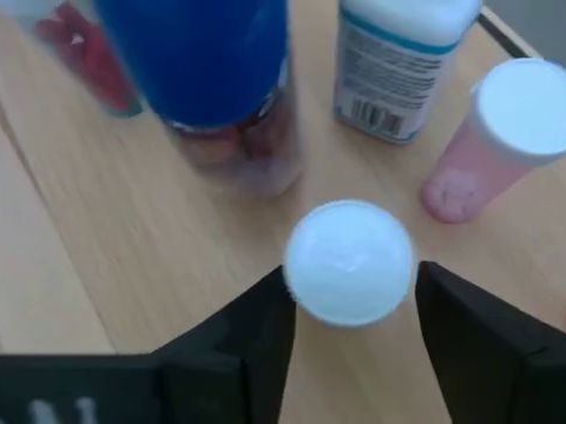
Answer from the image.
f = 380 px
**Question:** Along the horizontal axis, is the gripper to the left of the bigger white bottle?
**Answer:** yes

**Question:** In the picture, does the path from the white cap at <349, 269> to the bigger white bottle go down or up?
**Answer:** up

